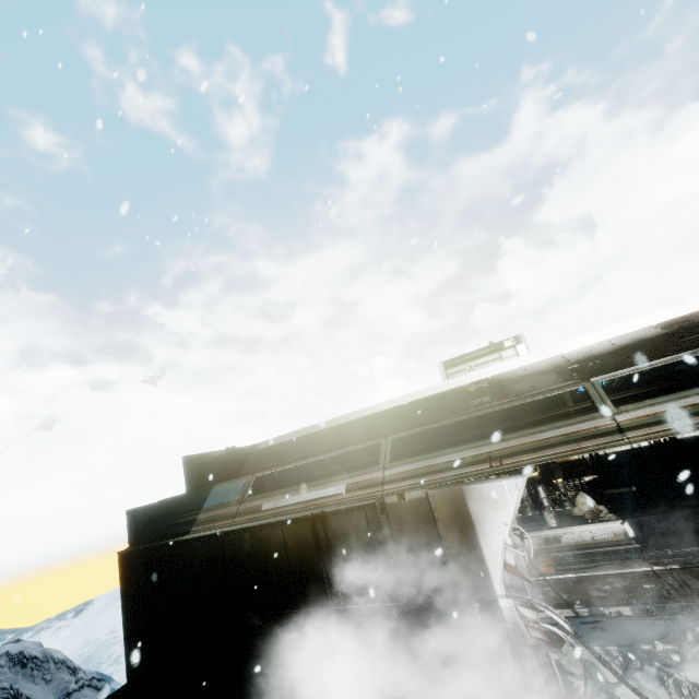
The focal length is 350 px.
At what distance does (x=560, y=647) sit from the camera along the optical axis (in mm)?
3938

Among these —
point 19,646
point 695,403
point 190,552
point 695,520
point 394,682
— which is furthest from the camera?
point 19,646

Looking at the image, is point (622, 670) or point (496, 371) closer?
point (622, 670)

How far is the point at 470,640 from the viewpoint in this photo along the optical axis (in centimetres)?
469

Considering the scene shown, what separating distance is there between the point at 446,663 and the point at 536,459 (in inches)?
129

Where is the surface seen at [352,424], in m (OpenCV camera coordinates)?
(0.07, 1.95, 9.09)

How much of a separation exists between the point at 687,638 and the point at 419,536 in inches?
140

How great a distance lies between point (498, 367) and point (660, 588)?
5096 mm

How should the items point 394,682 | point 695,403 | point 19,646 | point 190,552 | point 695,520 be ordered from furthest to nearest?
point 19,646 → point 695,520 → point 190,552 → point 394,682 → point 695,403

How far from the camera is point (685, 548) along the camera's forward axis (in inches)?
312

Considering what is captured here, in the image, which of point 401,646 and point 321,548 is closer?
point 401,646

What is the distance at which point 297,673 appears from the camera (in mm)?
5938

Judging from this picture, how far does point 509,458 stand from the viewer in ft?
17.1

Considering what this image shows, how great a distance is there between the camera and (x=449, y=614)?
16.9 feet

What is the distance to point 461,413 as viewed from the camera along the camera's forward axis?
23.6 feet

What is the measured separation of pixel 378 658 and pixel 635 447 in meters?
10.1

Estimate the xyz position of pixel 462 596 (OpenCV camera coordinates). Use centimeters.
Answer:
(154, 338, 477)

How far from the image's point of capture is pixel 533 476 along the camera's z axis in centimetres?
1060

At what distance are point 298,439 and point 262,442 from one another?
1.65 metres

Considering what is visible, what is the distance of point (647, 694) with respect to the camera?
4.06 m

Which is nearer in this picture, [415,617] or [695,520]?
[415,617]

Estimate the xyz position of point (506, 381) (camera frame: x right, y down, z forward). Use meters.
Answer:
(3.31, 0.68, 7.38)

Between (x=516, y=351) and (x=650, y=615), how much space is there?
6.21 metres
